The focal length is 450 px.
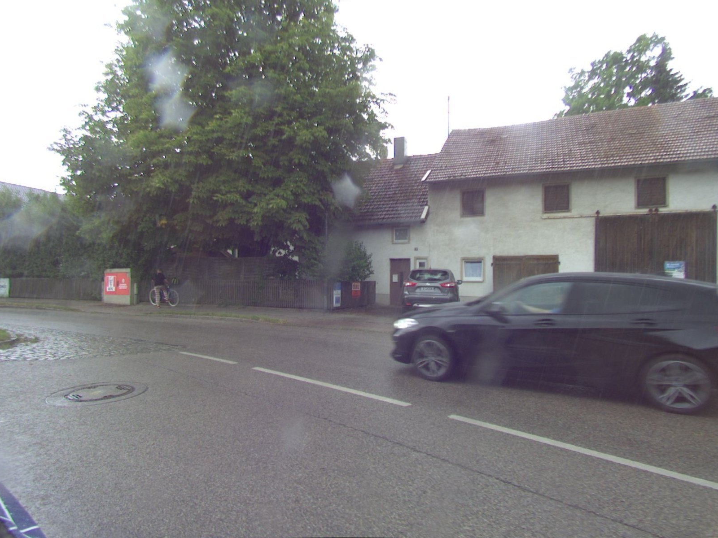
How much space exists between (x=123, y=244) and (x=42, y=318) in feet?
15.7

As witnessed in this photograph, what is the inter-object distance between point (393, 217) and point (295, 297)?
584 centimetres

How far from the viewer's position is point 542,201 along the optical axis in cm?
1744

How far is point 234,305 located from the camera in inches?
687

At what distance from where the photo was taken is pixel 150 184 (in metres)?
14.2

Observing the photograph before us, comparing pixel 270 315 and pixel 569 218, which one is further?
pixel 569 218

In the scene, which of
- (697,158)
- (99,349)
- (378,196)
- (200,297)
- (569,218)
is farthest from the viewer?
(378,196)

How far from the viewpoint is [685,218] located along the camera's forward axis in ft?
51.4

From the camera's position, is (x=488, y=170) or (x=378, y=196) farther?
(x=378, y=196)

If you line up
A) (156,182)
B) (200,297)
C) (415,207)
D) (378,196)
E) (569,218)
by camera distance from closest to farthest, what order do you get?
(156,182)
(569,218)
(200,297)
(415,207)
(378,196)

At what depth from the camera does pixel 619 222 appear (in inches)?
646

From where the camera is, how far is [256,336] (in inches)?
411

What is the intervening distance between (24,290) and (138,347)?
765 inches

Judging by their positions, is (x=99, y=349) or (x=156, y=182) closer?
(x=99, y=349)

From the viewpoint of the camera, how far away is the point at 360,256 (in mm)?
16520

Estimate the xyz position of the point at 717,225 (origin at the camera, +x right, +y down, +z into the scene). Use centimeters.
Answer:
(1199, -141, 1530)

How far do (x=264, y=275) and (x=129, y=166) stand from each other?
5.92m

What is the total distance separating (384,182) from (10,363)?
1819 cm

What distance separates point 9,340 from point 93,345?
6.35 ft

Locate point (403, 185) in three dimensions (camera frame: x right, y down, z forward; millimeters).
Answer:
(2170, -3978, 22050)

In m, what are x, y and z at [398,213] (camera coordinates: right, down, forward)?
(1.73, -2.38, 19.61)

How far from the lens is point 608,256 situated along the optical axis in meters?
16.5

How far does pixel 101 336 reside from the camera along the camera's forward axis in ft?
35.3
